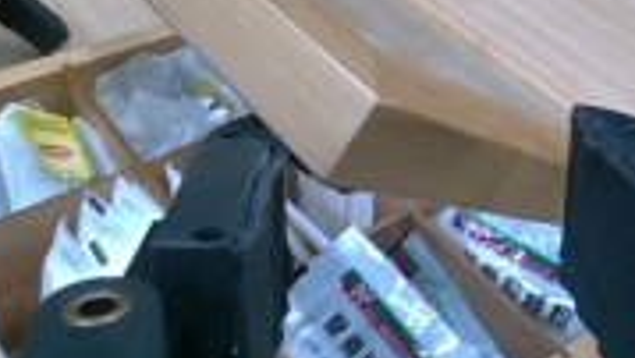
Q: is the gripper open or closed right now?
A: Open
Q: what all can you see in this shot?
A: A compartmented wooden box with tea bags, white packets and printed packets, a light wooden piece above it, a wood-look surface and black gripper parts.
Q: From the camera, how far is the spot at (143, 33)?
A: around 335 millimeters
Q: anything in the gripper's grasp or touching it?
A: It doesn't look like it's holding anything, though one finger is close to the wooden piece and may be touching it.
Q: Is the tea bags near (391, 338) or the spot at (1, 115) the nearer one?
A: the tea bags near (391, 338)
